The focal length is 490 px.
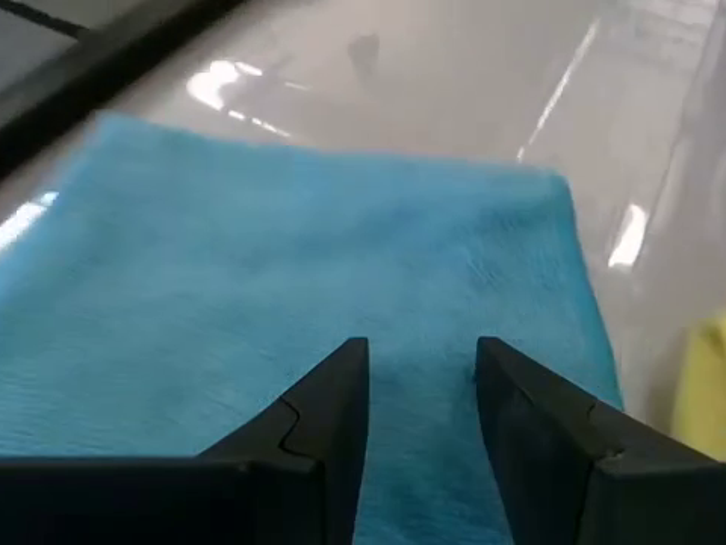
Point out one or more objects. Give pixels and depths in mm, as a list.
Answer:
- cloth (274, 259): 140 mm

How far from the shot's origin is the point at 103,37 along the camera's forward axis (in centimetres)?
22.6

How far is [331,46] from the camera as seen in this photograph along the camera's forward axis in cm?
23.0

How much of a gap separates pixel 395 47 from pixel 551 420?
7.99 inches

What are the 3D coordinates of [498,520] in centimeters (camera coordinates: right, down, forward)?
(3.0, 5.4, 10.5)

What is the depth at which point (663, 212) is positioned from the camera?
0.541ft

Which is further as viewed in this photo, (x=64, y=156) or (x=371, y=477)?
(x=64, y=156)

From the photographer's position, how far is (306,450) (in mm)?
59

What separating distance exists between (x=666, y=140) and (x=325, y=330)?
0.156 meters

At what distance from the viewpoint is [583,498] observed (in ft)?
0.199

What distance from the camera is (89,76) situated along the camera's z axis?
0.215 m

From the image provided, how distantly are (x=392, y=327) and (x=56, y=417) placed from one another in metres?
0.082

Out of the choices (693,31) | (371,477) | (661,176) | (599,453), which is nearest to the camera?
(599,453)

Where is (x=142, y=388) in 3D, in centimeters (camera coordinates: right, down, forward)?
(-5.3, 2.8, 12.0)

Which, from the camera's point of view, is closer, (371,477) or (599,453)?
(599,453)

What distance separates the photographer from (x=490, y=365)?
0.092 meters

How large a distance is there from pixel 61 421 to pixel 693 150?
0.223 m

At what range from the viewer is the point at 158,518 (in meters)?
0.036
